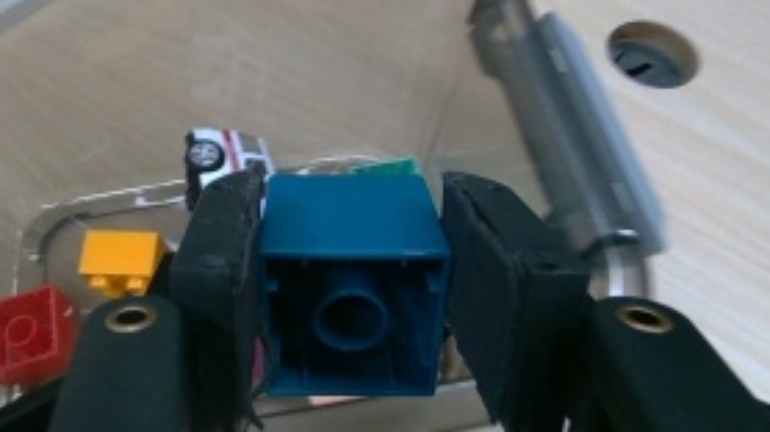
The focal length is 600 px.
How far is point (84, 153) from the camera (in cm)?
29.6
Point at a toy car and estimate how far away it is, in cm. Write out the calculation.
Position in the image: (225, 150)
Edge pixels: (185, 171), (262, 139)
Span in the image = √((262 − 185)² + (171 − 139)²) = 83 px
Real span ≈ 3.9 cm
Distance = focal length × real span / span in the image = 600 × 3.9 / 83 = 28.2 cm
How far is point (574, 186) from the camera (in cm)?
15.7
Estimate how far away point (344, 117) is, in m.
0.293
